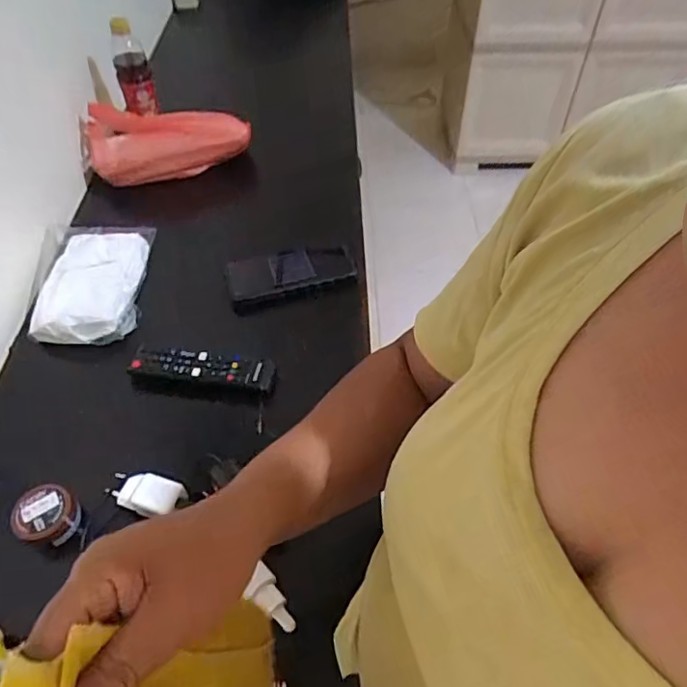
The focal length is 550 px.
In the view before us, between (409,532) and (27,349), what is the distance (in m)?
0.641

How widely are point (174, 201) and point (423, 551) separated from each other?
0.908 m

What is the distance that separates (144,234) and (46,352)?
0.690 feet

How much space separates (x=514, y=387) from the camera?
9.00 inches

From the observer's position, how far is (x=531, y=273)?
9.87 inches

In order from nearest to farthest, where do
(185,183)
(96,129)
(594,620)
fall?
1. (594,620)
2. (96,129)
3. (185,183)

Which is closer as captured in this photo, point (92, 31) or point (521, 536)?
point (521, 536)

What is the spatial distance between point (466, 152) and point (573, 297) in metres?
2.454

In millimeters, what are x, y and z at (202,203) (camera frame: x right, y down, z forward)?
(-273, -271, 1061)

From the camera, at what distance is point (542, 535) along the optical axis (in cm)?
20.2

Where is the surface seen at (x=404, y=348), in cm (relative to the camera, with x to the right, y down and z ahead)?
(4.6, 0.4, 41.7)

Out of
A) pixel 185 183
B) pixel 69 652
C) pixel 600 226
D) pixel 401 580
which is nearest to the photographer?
pixel 69 652

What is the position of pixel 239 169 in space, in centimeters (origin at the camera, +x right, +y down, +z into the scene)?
(-19.9, -33.4, 105.6)

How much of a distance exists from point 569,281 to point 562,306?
12 millimetres

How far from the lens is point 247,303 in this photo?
74.8cm

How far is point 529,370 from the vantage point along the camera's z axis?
227mm

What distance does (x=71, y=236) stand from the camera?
0.765 metres

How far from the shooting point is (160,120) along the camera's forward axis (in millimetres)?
915

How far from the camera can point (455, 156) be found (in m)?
2.453

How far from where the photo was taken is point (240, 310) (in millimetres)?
751

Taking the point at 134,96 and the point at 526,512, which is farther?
the point at 134,96

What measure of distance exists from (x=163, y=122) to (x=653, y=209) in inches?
34.64

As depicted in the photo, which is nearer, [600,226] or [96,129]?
[600,226]
